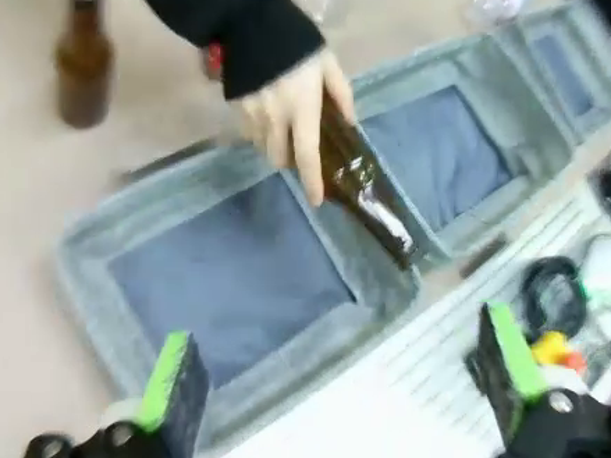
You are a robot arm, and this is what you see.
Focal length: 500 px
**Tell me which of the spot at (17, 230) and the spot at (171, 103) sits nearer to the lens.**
The spot at (17, 230), by the look of it.

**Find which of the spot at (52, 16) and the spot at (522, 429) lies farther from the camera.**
Looks like the spot at (52, 16).

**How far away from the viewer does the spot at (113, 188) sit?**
The depth is 18.3 inches.

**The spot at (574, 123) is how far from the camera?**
It's about 25.5 inches away.

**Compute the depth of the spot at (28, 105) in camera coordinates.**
Its depth is about 17.5 inches.

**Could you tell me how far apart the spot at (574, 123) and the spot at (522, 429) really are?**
My estimate is 27.1 inches.

